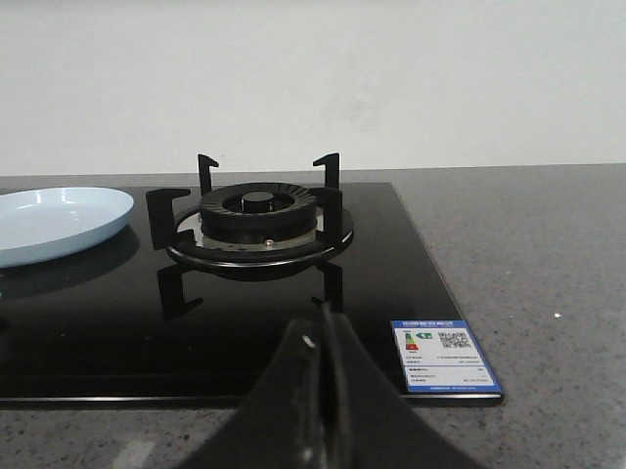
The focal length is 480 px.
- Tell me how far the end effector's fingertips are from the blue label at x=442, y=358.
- around 167 mm
